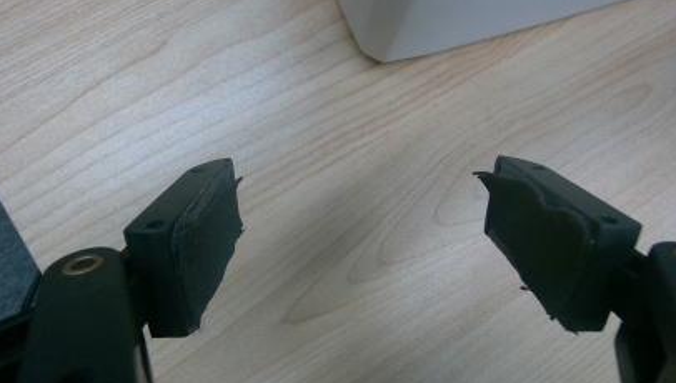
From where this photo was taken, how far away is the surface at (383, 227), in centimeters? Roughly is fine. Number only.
16
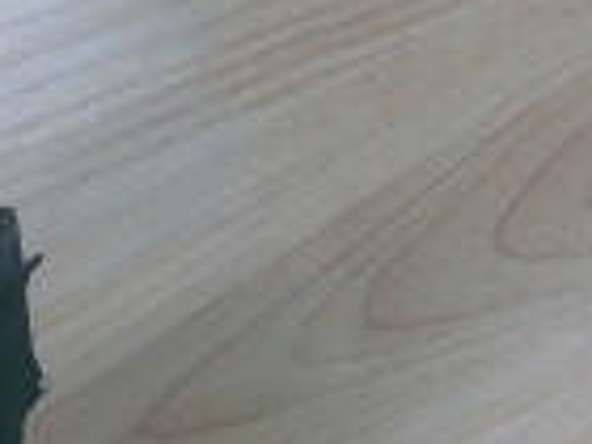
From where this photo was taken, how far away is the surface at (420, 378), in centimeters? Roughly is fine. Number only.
17
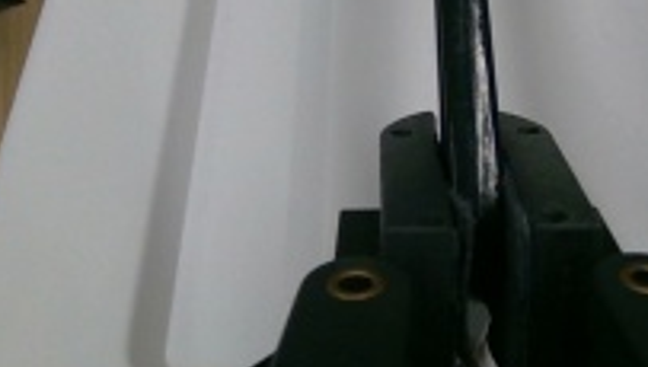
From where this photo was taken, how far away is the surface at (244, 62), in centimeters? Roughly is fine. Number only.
17
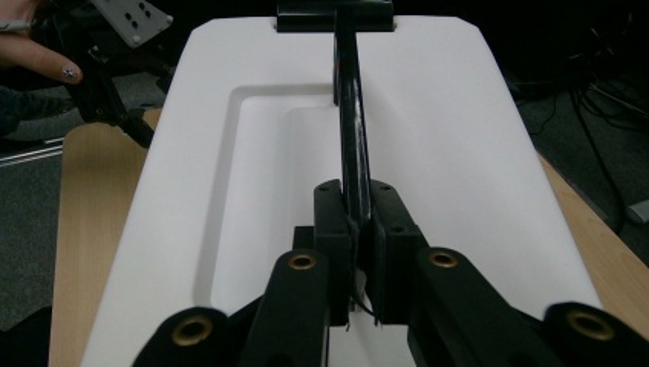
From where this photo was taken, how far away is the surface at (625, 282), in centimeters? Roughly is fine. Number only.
35
